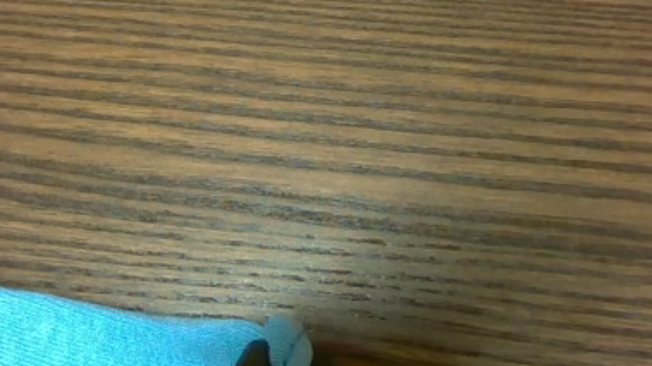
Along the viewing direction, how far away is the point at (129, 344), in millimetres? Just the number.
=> 100
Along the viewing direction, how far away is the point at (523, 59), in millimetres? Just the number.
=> 123
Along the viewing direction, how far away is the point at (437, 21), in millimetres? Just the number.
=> 125
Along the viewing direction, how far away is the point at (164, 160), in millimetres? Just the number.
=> 114
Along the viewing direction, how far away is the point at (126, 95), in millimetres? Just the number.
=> 118
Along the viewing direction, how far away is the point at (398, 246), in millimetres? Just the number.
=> 109
